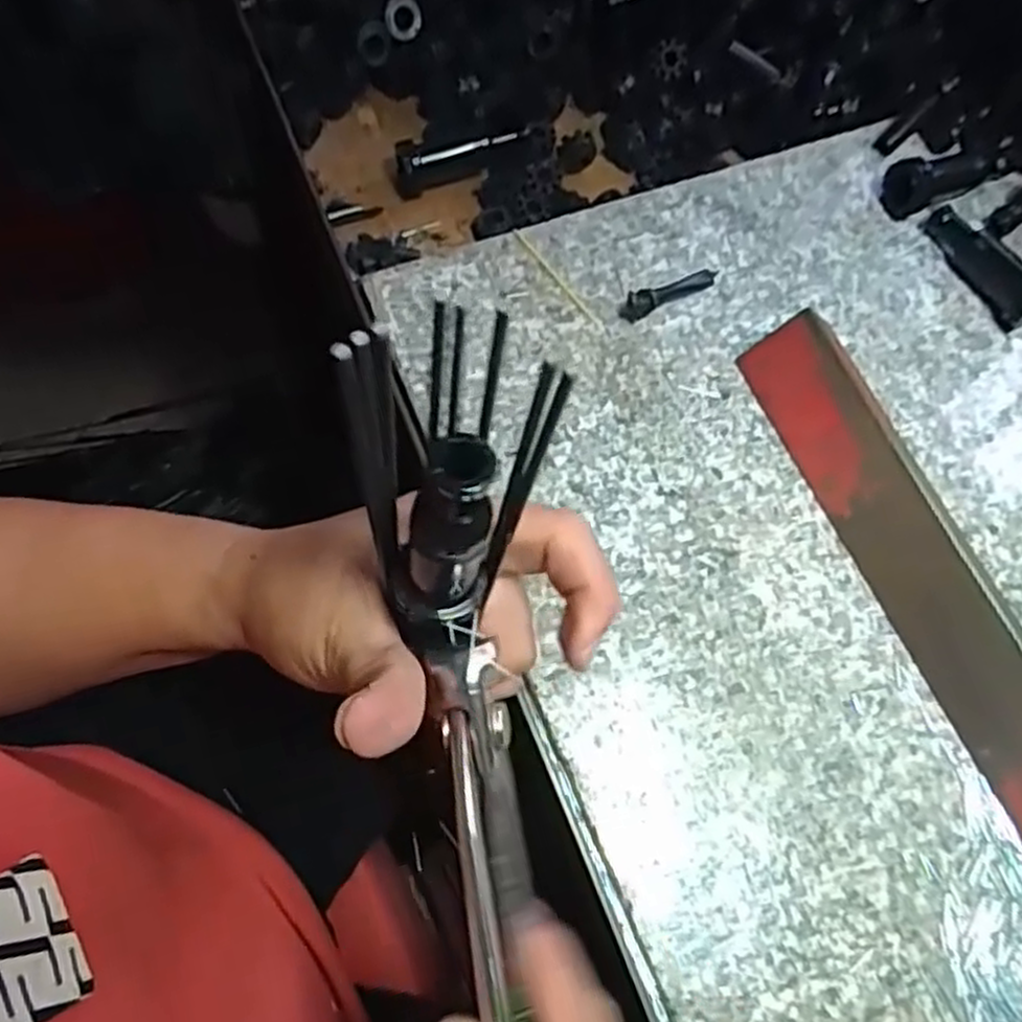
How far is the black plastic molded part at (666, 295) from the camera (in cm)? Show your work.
Endpoints: (618, 313), (713, 270)
True size ≈ 4.7 cm
Size in the image = √((713 - 618)² + (313 - 270)²) = 104 px
Focal length ≈ 810 px
Depth = focal length × true size / size in the image = 810 × 4.7 / 104 = 36.6 cm
